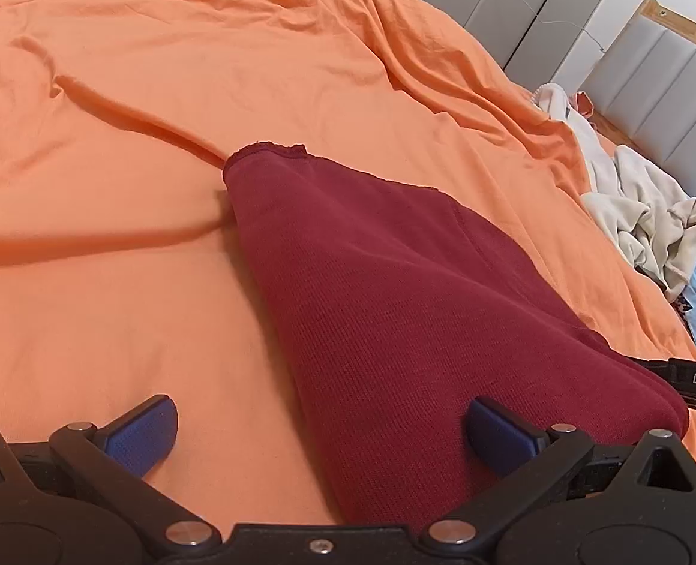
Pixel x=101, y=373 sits 16 cm from the camera.
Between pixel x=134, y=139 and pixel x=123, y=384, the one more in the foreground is pixel x=123, y=384.
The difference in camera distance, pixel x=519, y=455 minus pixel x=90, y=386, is -5 cm.
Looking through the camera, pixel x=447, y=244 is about 27 cm away.
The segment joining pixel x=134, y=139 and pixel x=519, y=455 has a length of 32 cm.
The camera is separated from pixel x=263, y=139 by 37 cm.
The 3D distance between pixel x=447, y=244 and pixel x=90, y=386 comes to 21 cm.
